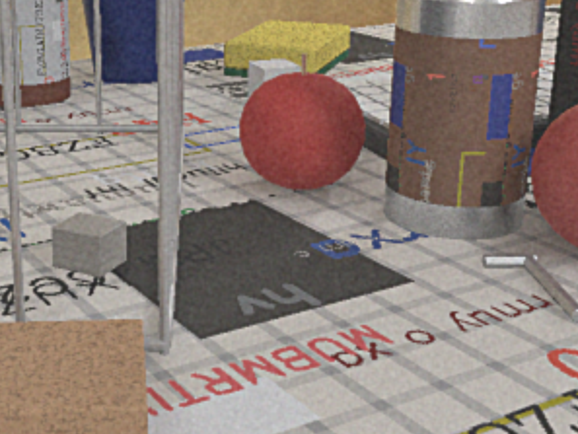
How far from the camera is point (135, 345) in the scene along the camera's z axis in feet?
1.005

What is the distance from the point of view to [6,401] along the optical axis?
27.2 centimetres

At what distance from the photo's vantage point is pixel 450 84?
0.436 meters

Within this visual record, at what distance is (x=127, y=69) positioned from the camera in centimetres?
71.8

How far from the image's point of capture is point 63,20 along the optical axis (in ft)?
2.154

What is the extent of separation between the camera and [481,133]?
0.441 metres

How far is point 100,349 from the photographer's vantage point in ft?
0.994

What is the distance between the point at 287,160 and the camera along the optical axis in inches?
19.13

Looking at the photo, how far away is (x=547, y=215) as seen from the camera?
0.437 meters

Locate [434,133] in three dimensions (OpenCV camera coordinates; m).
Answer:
(0.061, -0.036, 0.445)
